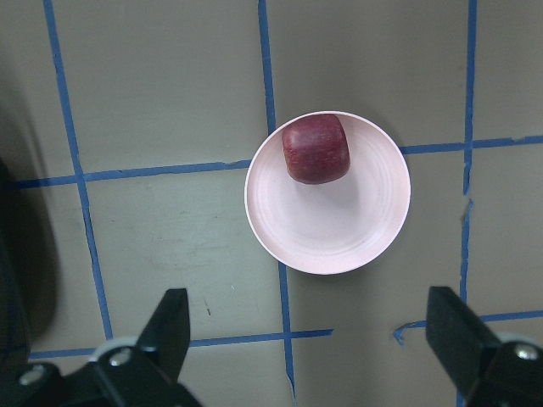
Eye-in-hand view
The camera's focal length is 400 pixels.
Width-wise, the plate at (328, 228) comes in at 19.4 centimetres.
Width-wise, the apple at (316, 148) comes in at 6.5 centimetres.
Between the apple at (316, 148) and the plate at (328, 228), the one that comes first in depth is the apple.
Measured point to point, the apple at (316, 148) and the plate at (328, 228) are 13.2 centimetres apart.
